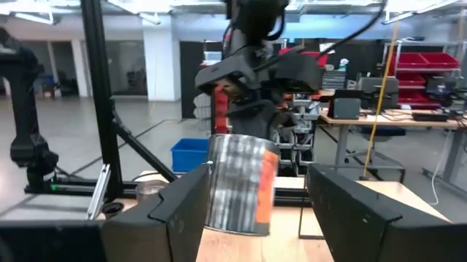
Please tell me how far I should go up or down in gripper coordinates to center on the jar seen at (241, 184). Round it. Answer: It's 0.06 metres down.
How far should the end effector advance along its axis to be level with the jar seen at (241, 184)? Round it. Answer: I'd say 0.08 metres.
